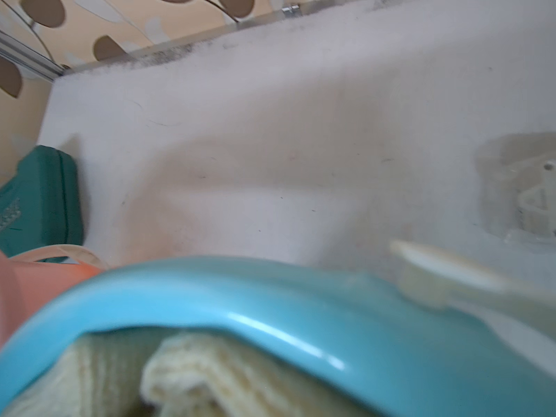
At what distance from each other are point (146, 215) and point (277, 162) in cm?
22.8

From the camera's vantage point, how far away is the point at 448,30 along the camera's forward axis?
0.897 feet

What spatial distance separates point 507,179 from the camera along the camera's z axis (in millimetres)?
223

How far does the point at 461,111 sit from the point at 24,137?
0.835 m

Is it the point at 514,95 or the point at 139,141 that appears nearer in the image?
the point at 514,95

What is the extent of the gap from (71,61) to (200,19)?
32.5 cm

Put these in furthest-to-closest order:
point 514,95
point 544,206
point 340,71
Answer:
point 340,71 > point 514,95 > point 544,206

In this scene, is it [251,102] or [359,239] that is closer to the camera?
[359,239]

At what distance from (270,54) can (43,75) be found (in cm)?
55.3

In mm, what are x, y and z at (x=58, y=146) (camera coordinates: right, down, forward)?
(-458, -120, 492)

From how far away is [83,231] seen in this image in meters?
0.417

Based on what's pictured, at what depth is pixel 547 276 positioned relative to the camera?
0.660 ft

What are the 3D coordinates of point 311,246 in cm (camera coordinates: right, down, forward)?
(4.1, 4.2, 27.8)

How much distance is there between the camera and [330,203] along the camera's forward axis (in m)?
0.280

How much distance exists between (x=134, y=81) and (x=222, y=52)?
0.641 feet

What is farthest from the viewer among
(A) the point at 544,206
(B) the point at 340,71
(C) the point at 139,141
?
(C) the point at 139,141

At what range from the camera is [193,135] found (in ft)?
1.229

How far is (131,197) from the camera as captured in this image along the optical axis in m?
0.395

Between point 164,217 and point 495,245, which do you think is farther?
point 164,217

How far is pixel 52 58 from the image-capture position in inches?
19.69

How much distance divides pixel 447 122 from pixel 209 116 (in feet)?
1.055

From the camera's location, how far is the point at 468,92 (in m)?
0.253

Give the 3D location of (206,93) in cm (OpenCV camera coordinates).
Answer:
(-11.7, -17.6, 38.3)
